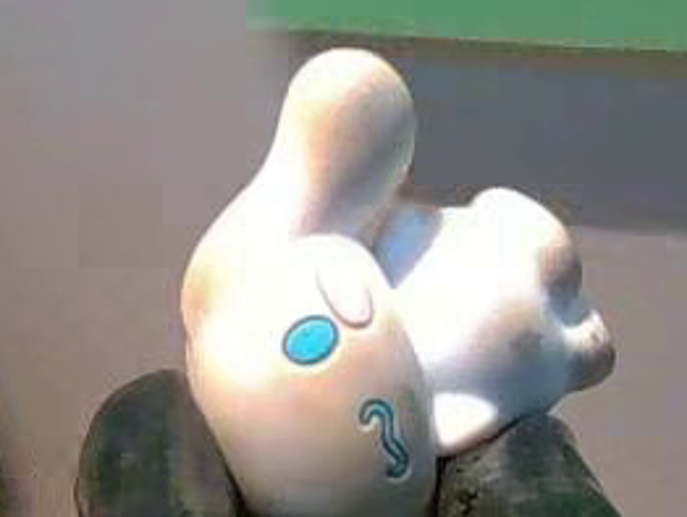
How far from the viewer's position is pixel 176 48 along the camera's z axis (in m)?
0.54

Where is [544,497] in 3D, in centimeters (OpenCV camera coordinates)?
(1.5, 1.8, 7.8)

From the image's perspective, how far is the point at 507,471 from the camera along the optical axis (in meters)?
0.08

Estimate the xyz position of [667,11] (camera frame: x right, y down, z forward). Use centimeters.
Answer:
(10.5, -7.9, 36.8)

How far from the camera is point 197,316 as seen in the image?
89mm

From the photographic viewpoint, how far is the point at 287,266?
86 mm

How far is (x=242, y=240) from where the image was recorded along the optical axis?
91mm

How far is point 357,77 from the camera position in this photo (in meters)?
0.09

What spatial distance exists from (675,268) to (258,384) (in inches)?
14.47

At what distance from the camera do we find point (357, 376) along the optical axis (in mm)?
82

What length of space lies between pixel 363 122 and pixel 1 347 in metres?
0.77

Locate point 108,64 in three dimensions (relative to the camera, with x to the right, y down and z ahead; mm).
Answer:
(-127, -103, 573)

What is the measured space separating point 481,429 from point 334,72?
0.03 metres

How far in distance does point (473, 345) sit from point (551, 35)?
32.7cm

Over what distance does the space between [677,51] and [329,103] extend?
0.32m

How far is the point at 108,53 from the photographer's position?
0.57 meters

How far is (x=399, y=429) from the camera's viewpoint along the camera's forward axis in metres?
0.08
